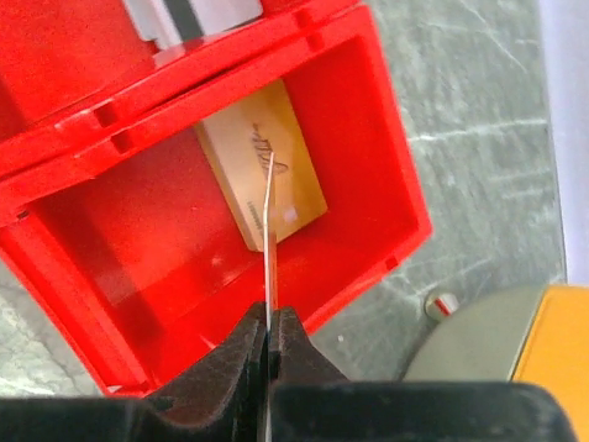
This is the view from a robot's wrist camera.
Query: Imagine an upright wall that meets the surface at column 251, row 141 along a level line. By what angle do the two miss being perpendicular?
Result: roughly 2 deg
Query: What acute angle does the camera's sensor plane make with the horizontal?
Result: roughly 34 deg
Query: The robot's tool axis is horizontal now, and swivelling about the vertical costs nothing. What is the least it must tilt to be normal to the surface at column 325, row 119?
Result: roughly 5 deg
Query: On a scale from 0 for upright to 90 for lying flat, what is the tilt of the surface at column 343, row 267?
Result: roughly 1 deg
